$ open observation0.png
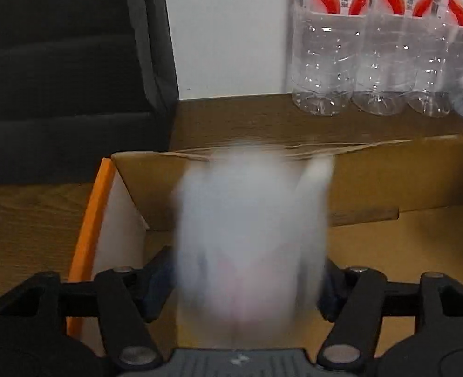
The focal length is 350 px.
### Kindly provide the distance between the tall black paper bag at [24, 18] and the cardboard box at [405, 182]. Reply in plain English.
Somewhere around 27 cm.

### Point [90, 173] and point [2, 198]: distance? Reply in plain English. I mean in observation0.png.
I'd say 9 cm.

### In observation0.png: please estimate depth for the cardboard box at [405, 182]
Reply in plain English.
Estimated at 21 cm.

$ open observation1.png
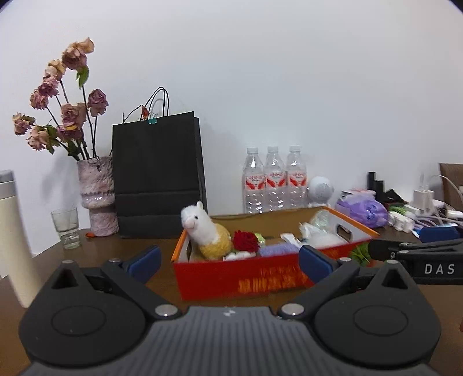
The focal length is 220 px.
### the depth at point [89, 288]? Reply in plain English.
About 6 cm.

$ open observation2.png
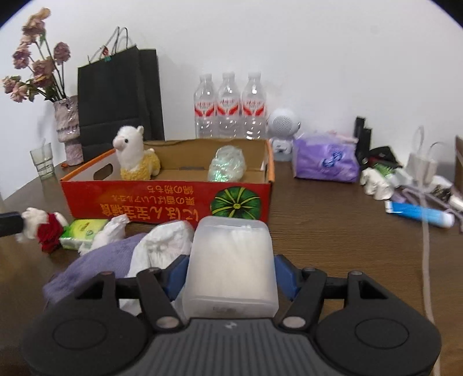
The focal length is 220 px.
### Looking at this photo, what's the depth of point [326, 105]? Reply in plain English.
It's about 49 cm away.

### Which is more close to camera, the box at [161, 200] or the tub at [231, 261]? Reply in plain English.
The tub is nearer the lens.

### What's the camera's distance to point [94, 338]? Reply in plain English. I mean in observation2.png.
Maybe 4 cm.

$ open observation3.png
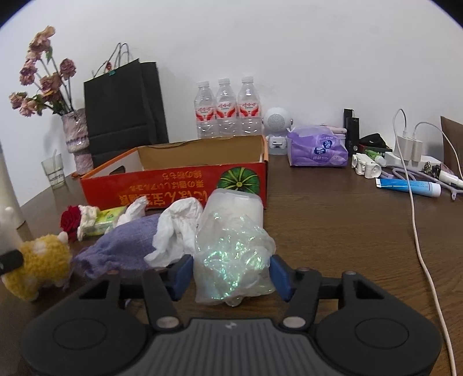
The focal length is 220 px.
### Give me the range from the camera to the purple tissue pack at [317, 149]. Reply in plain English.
It's 43 cm away.

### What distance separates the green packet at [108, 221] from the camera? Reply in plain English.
27 cm.

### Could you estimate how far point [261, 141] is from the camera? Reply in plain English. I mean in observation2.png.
Close to 41 cm.

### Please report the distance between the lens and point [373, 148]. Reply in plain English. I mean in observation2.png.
About 52 cm.

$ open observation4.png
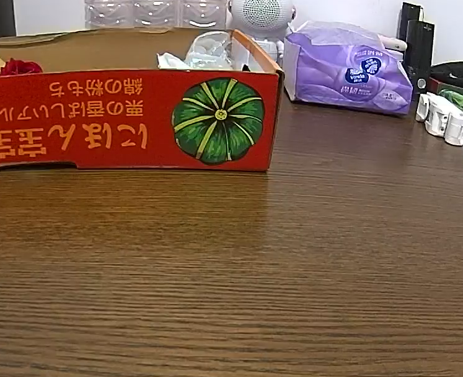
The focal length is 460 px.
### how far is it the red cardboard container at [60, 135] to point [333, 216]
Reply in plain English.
About 18 cm, straight-line.

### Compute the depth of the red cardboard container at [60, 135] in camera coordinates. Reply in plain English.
Depth: 28 cm.

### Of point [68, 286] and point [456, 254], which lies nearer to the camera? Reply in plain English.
That's point [68, 286].

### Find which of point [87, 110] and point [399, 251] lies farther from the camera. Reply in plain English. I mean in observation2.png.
It's point [87, 110].

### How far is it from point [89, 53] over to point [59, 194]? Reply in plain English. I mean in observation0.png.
approx 12 cm

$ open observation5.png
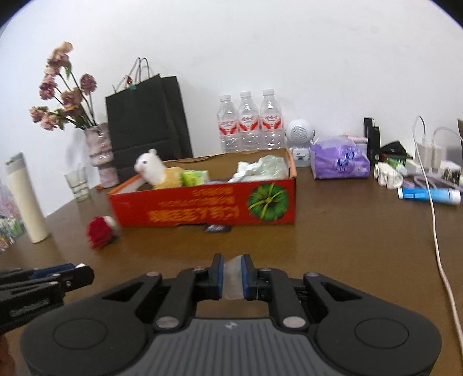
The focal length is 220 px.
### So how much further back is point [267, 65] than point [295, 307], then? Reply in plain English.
Approximately 45 cm.

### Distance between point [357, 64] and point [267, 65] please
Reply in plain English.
My estimate is 28 cm.

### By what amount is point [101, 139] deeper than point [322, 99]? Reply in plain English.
by 9 cm

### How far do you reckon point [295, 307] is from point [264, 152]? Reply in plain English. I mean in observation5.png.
Estimated: 45 cm.

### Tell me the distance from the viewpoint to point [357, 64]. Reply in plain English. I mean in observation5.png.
Approximately 45 cm.

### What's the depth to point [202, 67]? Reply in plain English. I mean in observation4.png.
That's 41 cm.

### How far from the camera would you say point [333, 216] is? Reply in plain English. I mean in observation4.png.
Around 27 cm.

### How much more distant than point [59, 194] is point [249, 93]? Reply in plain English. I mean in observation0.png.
My estimate is 9 cm.

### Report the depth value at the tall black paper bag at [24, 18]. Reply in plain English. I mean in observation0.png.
Maybe 17 cm.

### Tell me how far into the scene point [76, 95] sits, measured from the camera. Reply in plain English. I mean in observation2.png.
Roughly 48 cm.

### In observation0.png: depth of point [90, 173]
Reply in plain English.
Maybe 27 cm.

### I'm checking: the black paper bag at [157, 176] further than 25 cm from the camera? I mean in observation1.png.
yes

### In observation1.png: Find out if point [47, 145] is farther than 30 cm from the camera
yes

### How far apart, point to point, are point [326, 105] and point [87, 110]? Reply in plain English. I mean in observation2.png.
My estimate is 68 cm.

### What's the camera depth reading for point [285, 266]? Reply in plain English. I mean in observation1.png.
Around 27 cm.

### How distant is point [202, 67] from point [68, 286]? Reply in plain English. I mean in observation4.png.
About 27 cm apart.

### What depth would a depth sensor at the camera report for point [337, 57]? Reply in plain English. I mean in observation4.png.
48 cm.

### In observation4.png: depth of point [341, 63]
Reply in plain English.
Looks like 48 cm.

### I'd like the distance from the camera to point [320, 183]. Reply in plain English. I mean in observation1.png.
Around 59 cm.

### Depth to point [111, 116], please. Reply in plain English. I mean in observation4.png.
28 cm or so.

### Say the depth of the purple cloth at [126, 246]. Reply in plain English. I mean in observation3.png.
It's 19 cm away.

